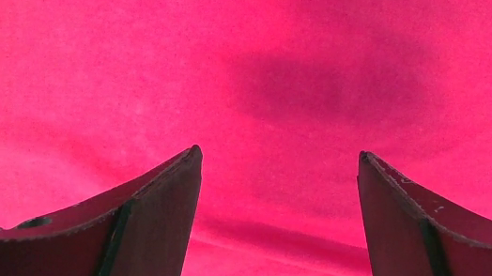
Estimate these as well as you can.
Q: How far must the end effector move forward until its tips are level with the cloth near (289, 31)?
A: About 7.1cm
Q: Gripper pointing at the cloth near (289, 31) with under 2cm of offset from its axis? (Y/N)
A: Y
